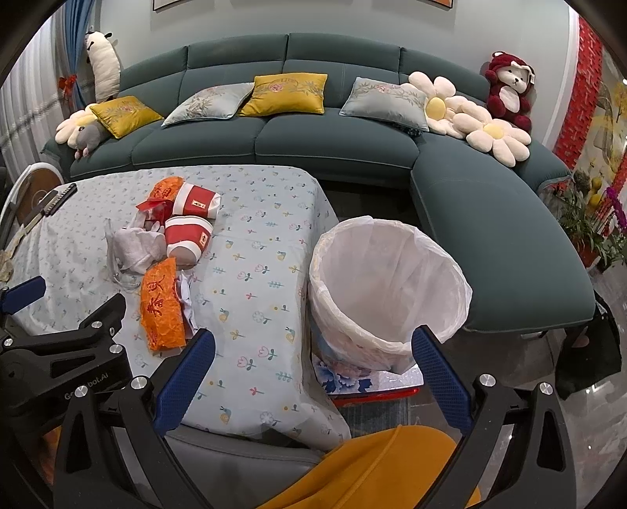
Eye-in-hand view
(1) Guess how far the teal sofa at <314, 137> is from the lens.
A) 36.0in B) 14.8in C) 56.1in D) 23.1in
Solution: A
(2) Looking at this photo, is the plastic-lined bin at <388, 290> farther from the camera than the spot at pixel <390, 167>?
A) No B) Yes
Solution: A
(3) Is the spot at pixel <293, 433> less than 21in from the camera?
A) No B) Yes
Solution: B
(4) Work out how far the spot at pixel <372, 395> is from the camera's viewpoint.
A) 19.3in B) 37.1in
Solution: A
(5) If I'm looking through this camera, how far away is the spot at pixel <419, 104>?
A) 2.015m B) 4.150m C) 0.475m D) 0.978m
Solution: D
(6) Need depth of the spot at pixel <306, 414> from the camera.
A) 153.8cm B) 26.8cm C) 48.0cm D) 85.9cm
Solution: B
